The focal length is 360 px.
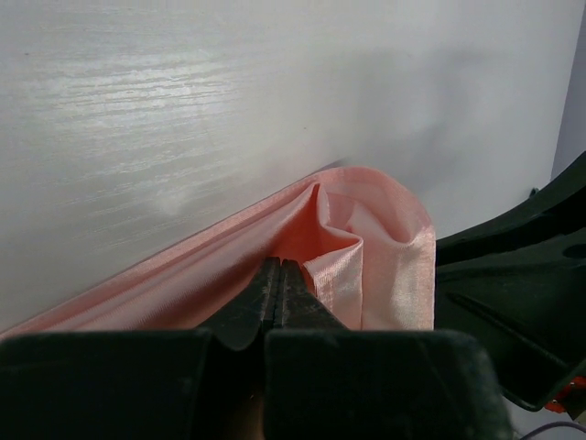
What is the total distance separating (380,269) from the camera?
0.14 m

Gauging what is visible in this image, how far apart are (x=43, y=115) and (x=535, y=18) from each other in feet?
1.41

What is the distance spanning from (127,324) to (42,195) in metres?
0.05

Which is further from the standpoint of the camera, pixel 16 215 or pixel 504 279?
pixel 504 279

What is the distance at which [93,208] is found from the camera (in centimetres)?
10.5

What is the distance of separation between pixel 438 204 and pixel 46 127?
0.26m

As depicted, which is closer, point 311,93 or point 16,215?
point 16,215

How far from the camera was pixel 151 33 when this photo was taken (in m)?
0.10

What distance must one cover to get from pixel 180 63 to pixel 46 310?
84mm

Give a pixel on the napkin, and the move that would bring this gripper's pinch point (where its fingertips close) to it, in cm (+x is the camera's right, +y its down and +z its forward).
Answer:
[385, 247], offset (4.1, -0.7, -0.8)

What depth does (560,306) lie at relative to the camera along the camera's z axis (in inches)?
5.38

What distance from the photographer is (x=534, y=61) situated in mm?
374

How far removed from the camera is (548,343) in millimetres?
140

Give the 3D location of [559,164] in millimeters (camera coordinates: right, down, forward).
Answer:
(427, -98, 572)

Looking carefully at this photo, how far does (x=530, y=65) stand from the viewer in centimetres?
36.7

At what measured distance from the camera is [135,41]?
10.3 centimetres

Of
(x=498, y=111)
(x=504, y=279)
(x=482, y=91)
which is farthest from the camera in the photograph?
(x=498, y=111)

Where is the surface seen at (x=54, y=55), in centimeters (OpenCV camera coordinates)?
(-6.1, -4.3, 9.0)
